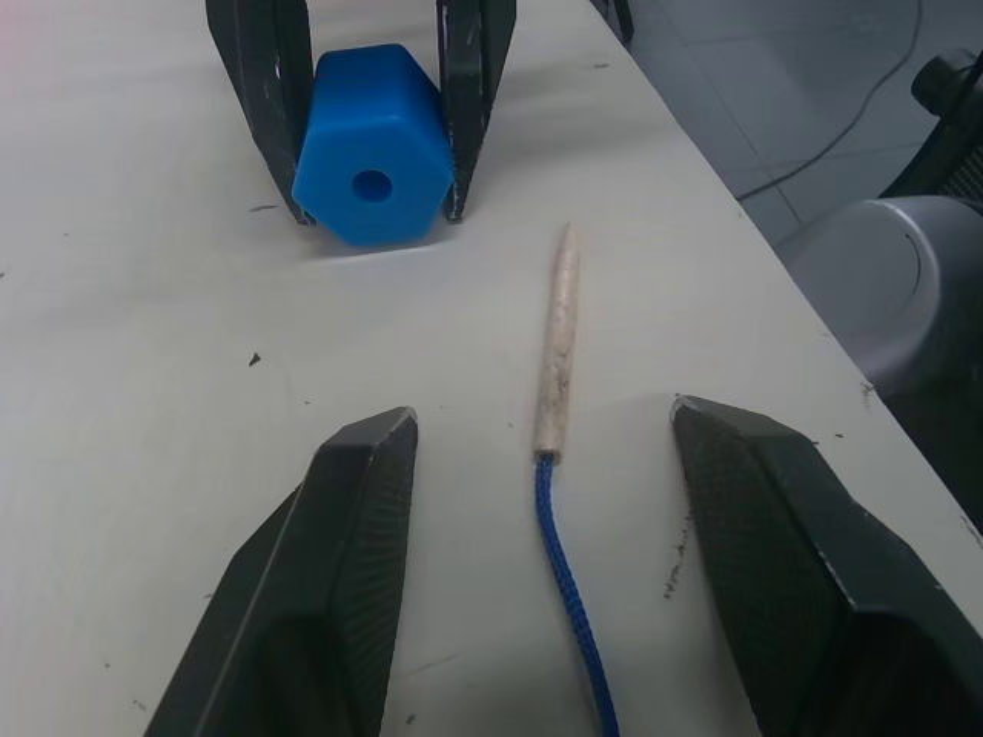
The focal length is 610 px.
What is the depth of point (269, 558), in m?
0.064
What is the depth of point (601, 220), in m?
0.130
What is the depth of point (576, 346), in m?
0.113
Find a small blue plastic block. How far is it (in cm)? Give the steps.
Location: (374, 168)
Edge pixels: (373, 46), (373, 244)
Size in pixels = 244 − 46 = 198 px
Physical size ≈ 3.9 cm
Depth = focal length × physical size ÷ size in pixels = 610 × 3.9 ÷ 198 = 12.0 cm
